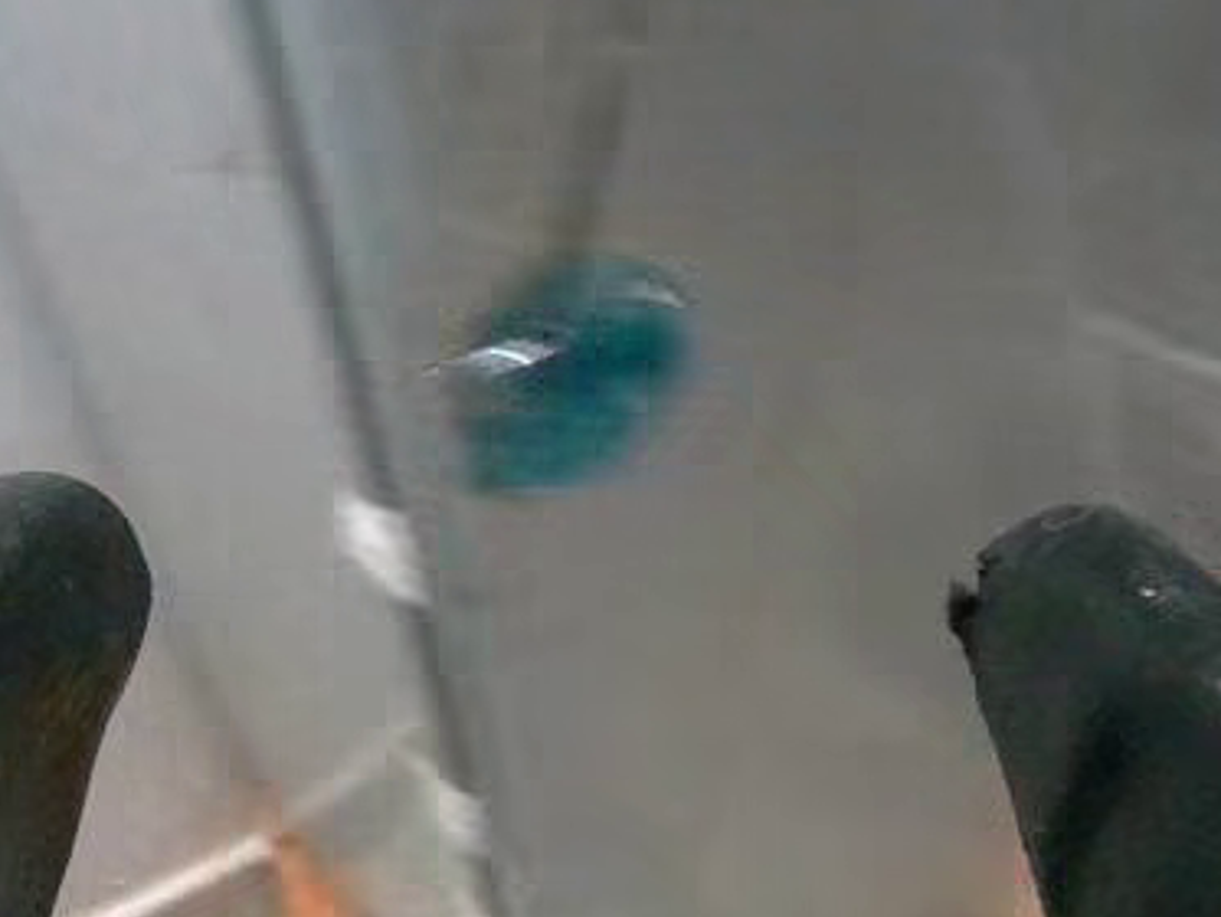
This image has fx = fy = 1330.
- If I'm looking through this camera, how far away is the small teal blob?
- It's about 348 mm away.
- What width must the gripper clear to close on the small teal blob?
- It measures about 75 mm.
